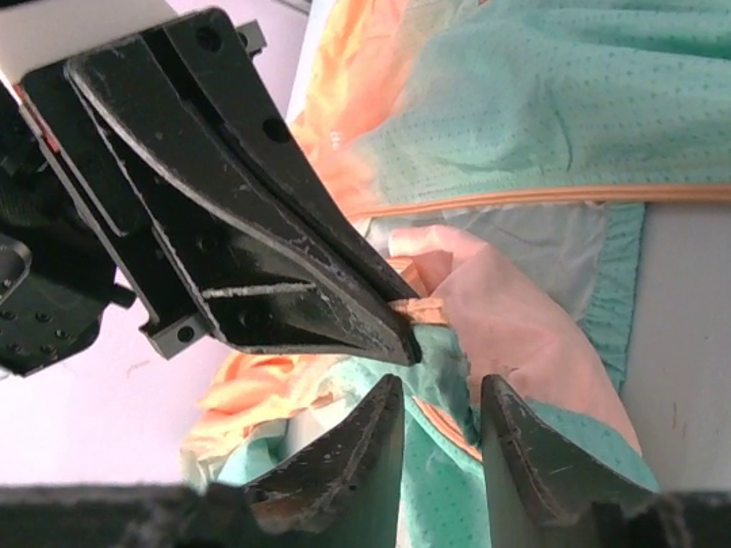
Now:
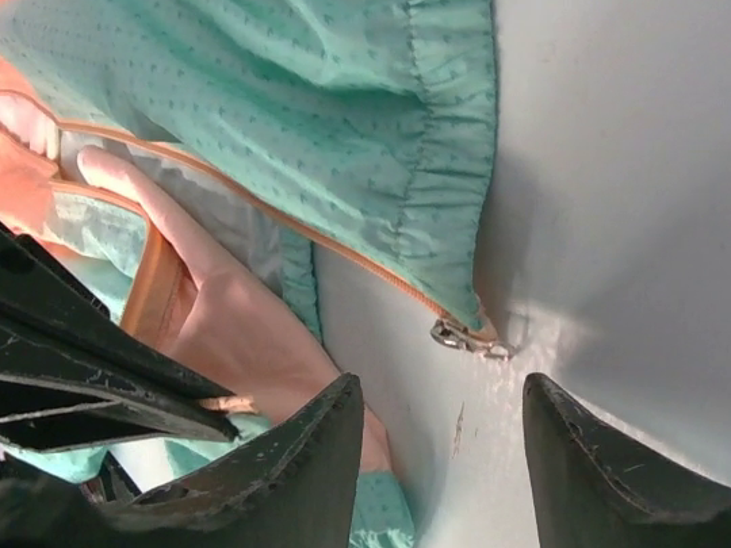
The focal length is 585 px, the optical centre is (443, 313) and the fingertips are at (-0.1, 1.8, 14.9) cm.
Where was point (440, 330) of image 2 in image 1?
out of view
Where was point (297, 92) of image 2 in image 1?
[687, 57]
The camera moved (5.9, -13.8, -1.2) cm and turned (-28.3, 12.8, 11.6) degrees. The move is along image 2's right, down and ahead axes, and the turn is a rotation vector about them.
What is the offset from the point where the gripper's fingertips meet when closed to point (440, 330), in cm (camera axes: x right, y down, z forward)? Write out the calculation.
Match in image 1: out of view, so can't triangulate
Depth ≈ 16.7 cm
Right of the camera = (x - centre x) · depth / focal length = (440 - 443) · 16.7 / 585 = -0.1 cm
Down from the camera = (y - centre y) · depth / focal length = (330 - 313) · 16.7 / 585 = 0.5 cm
From the fingertips = (right, down, depth) - fingertips = (-0.1, 0.5, 16.7) - (-0.1, 1.8, 14.9) = (0.0, -1.3, 1.8) cm
Would the fingertips close on that exact spot? no
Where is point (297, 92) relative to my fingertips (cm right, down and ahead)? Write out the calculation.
Match in image 1: (687, 57)
Lens distortion: small
Corrected for the turn = (687, 57) rotated by (28.3, -12.8, -11.6) degrees = (508, -447)
Shift in y = -447 - 92 = -539 px
Pixels from centre = -447 - 313 = -760 px
Depth = (focal length · move down - pixels from centre · move ahead) / shift = (585 · (-13.8) - (-760) · (-1.2)) / (-539) = (-8073 - 912) / (-539) = -8985 / (-539) = 16.7 cm
Right of the camera = (x - centre x) · depth / focal length = (297 - 443) · 16.7 / 585 = -4.2 cm
Down from the camera = (y - centre y) · depth / focal length = (92 - 313) · 16.7 / 585 = -6.3 cm
From the fingertips = (right, down, depth) - fingertips = (-4.2, -6.3, 16.7) - (-0.1, 1.8, 14.9) = (-4.1, -8.1, 1.8) cm
Would the fingertips close on that exact spot? no
